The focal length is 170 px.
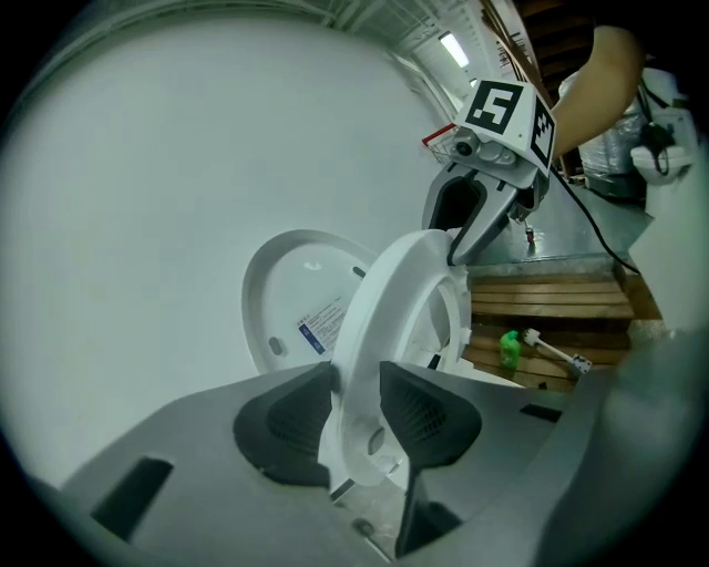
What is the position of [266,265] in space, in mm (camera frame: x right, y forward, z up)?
(-192, 338, 34)

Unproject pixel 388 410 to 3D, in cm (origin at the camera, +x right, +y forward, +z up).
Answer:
(2.0, 8.6, -7.9)

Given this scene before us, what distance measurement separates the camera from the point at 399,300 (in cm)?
10.7

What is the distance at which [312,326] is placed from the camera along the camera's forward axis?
0.36 m

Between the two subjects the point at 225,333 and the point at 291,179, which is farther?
the point at 291,179

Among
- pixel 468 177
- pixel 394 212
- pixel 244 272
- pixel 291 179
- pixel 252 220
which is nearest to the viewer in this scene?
pixel 468 177

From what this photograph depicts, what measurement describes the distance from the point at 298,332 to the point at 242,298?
137 mm

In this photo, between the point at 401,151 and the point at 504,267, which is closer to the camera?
the point at 401,151

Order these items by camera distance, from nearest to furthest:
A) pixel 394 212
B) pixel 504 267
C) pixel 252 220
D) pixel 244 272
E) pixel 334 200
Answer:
pixel 244 272
pixel 252 220
pixel 334 200
pixel 394 212
pixel 504 267

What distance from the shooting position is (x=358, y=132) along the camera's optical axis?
568 mm

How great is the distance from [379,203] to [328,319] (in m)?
0.46

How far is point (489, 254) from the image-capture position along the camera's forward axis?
1013mm

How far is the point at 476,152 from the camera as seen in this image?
12.5 cm

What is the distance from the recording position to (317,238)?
1.301ft

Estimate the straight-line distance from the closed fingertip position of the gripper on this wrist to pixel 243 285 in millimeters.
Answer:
282

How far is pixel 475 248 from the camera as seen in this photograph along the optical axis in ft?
0.46

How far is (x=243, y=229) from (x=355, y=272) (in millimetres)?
296

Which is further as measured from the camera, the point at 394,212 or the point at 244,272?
the point at 394,212

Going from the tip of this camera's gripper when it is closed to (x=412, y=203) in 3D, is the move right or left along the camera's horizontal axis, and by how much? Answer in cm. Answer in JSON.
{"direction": "right", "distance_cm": 25.9}

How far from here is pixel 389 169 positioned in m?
0.64

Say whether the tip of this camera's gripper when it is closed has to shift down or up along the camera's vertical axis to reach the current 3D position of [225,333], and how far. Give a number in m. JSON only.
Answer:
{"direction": "down", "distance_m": 0.064}

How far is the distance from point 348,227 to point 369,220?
9.5 cm

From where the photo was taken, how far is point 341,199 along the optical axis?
503 millimetres

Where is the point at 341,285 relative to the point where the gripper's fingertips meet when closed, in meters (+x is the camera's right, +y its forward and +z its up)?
(-0.041, 0.305, 0.042)

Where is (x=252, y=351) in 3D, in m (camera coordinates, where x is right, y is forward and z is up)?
(-0.181, 0.255, -0.125)

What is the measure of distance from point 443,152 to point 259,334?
146.2 centimetres

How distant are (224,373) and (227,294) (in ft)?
0.59
